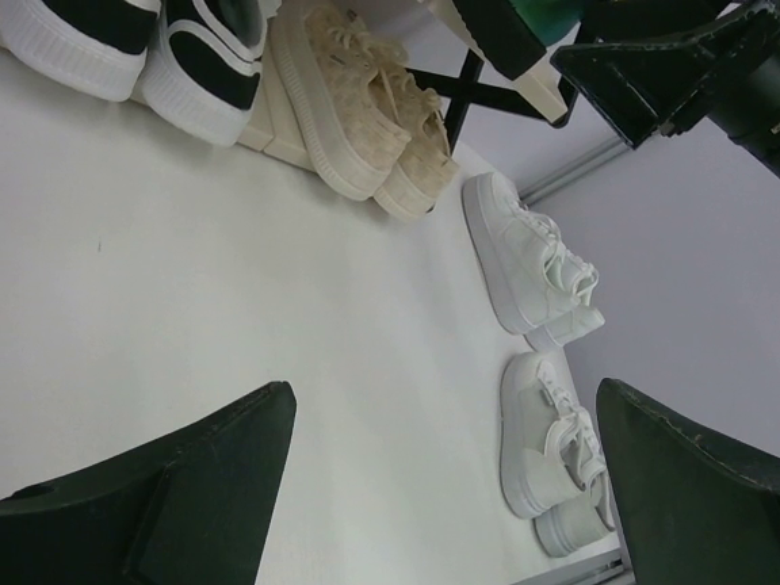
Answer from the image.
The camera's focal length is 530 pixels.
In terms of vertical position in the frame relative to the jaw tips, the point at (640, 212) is further up.
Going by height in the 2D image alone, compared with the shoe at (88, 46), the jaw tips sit lower.
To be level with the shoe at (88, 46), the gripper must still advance 24.9 cm.
